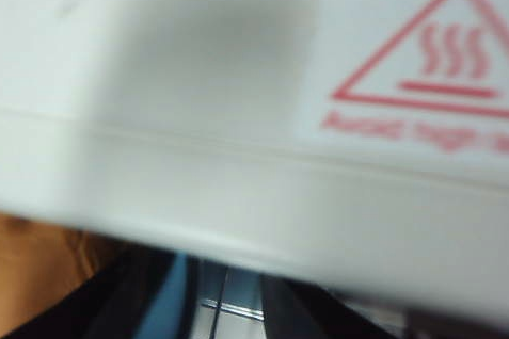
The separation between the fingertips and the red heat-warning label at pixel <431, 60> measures 0.092m.
